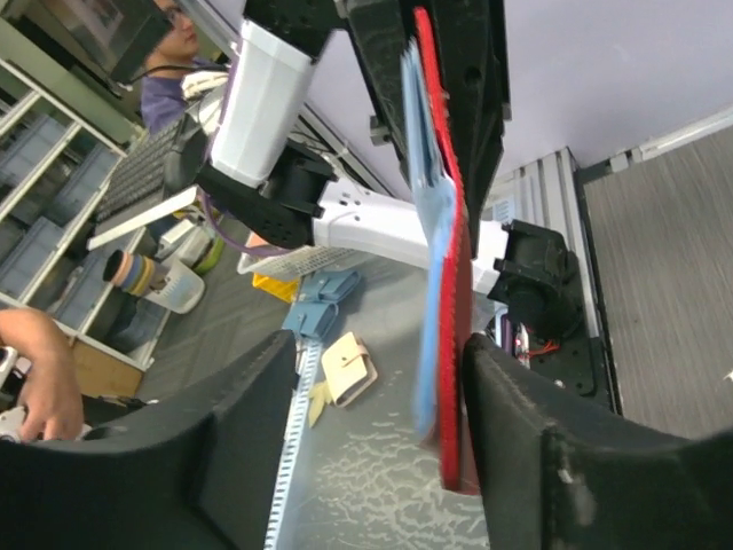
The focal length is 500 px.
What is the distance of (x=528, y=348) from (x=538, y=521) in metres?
0.534

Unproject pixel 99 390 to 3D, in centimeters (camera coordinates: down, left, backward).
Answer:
(75.5, 174.9, -328.8)

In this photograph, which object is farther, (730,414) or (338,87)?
(338,87)

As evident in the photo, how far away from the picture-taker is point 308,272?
40.23 inches

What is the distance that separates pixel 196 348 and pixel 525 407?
3.349 meters

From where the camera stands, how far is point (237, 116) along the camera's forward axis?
0.418 metres

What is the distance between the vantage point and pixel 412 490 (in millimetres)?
582

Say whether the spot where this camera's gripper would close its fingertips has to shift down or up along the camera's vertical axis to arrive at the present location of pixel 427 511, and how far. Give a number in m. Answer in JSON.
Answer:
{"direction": "down", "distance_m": 0.248}

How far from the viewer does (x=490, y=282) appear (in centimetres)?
50.0

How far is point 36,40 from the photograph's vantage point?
145.82 inches

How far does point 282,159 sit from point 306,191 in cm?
4.2

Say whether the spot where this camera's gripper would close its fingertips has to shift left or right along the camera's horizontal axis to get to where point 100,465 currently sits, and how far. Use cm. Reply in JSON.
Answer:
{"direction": "left", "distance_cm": 2.9}

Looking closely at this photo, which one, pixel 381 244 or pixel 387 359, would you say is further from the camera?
pixel 387 359

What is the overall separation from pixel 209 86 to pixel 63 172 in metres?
3.609

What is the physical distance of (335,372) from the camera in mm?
768

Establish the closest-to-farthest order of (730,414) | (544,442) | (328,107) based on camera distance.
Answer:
(544,442), (730,414), (328,107)

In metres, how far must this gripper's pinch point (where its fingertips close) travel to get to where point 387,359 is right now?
0.603

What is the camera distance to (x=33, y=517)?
0.148 ft

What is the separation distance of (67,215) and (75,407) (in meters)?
3.299

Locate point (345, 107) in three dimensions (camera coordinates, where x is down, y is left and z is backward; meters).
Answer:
(-0.256, 0.031, -0.760)

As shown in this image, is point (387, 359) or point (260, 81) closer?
point (260, 81)

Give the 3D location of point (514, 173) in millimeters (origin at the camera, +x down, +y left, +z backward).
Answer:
(-165, -242, -799)

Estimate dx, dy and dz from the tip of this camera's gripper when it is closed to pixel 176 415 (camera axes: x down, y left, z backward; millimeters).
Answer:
(3, 34, 66)

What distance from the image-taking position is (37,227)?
343.8 cm

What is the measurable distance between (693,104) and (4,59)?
4.302 metres

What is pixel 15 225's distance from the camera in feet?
11.097

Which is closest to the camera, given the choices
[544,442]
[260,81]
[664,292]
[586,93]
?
[544,442]
